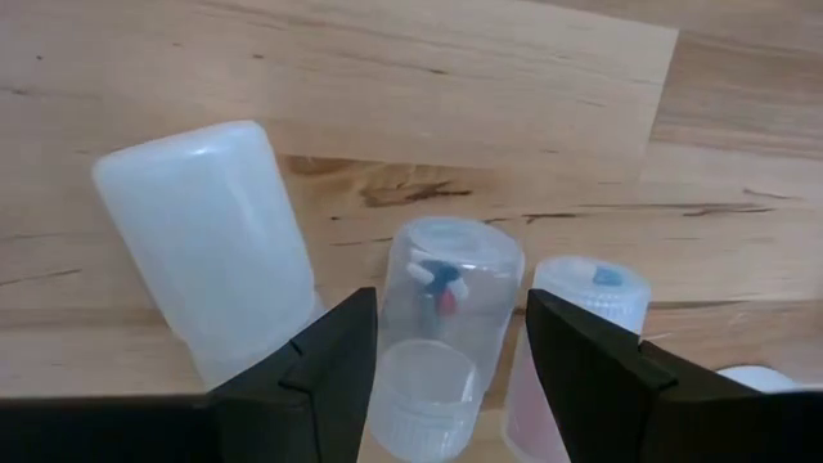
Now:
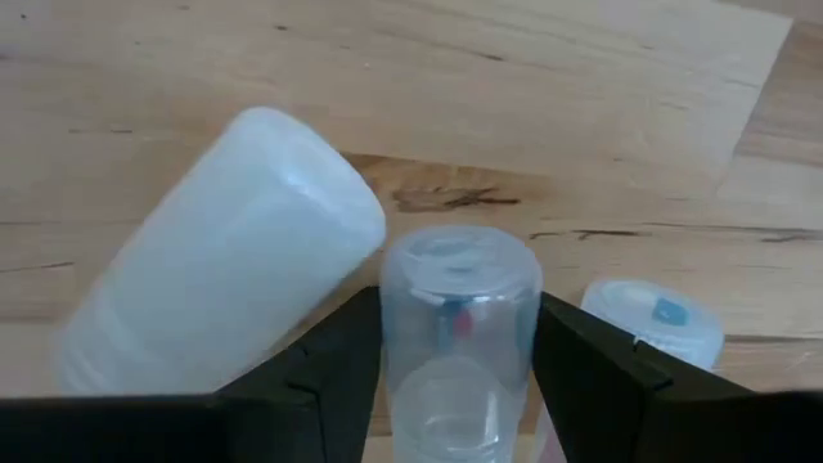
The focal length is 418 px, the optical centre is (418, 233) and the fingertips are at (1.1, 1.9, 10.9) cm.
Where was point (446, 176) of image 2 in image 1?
[407, 174]
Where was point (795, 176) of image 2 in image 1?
[701, 158]
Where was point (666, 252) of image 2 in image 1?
[603, 230]
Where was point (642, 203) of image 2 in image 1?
[576, 189]
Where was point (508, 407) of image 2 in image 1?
[480, 379]
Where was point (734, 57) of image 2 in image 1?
[637, 61]
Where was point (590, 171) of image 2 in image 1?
[529, 164]
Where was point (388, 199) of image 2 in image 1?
[357, 197]
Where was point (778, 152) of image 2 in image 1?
[685, 138]
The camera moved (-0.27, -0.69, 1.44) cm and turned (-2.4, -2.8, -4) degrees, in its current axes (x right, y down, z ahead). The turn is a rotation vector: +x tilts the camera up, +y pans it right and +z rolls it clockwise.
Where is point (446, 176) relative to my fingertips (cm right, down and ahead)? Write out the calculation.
Same point in image 1: (407, 174)
Lens distortion: small
Corrected for the turn = (407, 174) rotated by (2.4, 2.8, 4) degrees = (432, 156)
Parallax in y = 156 − 176 = -20 px
Pixels from centre = 156 − 233 = -77 px
Depth = (focal length × move down − pixels from centre × move ahead) / parallax = (418 × (-0.69) − (-77) × 1.44) / (-20) = (-288.42 − (-110.88)) / (-20) = -177.54 / (-20) = 8.9 cm
Right of the camera = (x − centre x) × depth / focal length = (446 − 418) × 8.9 / 418 = 0.6 cm
Down from the camera = (y − centre y) × depth / focal length = (176 − 233) × 8.9 / 418 = -1.2 cm
From the fingertips = (right, down, depth) − fingertips = (0.6, -1.2, 8.9) − (1.1, 1.9, 10.9) = (-0.5, -3.1, -2.0) cm
Between the fingers? no
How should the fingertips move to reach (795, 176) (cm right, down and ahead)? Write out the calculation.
Same point in image 1: (701, 158)
Lens distortion: small
Corrected for the turn = (701, 158) rotated by (2.4, 2.8, 4) degrees = (740, 158)
Parallax in x = 740 − 795 = -55 px
Pixels from centre = 740 − 418 = 322 px
Depth = (focal length × move right − pixels from centre × move ahead) / parallax = (418 × (-0.27) − 322 × 1.44) / (-55) = (-112.86 − 463.68) / (-55) = -576.54 / (-55) = 10.5 cm
Right of the camera = (x − centre x) × depth / focal length = (795 − 418) × 10.5 / 418 = 9.5 cm
Down from the camera = (y − centre y) × depth / focal length = (176 − 233) × 10.5 / 418 = -1.4 cm
From the fingertips = (right, down, depth) − fingertips = (9.5, -1.4, 10.5) − (1.1, 1.9, 10.9) = (8.4, -3.3, -0.4) cm
Between the fingers? no
